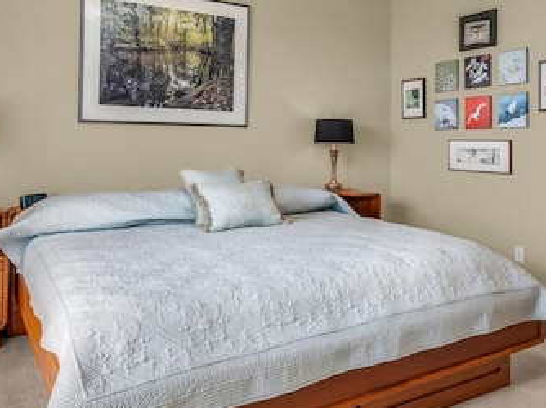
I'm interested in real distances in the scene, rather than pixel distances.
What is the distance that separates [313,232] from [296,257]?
628 mm

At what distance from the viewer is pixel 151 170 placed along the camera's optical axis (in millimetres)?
4037

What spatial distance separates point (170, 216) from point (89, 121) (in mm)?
1014

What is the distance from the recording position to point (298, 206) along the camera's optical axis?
383 centimetres

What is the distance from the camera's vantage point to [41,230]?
3.03m

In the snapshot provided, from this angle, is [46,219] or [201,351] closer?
[201,351]

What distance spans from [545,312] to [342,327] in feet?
3.71

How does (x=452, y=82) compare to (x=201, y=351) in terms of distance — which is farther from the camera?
(x=452, y=82)

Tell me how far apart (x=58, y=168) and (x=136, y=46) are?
0.99 meters

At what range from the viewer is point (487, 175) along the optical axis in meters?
4.13

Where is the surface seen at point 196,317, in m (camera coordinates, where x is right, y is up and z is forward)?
(-0.24, -0.36, 1.84)

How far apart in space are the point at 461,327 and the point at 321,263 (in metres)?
0.64

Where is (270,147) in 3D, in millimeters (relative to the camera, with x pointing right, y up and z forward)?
(-11, 466, 4468)

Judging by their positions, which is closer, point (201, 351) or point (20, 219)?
point (201, 351)

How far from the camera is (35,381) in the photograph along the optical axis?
2.85m

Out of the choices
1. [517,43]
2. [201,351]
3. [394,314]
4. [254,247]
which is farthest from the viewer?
[517,43]

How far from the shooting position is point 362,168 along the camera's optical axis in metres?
4.93

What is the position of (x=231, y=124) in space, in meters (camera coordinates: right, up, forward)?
(-0.31, 0.62, 4.27)

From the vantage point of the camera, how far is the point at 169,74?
13.1 ft

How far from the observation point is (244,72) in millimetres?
4280

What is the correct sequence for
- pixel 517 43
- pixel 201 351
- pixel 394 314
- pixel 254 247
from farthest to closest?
pixel 517 43, pixel 254 247, pixel 394 314, pixel 201 351

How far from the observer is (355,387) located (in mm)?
2109

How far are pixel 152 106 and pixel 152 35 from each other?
51cm
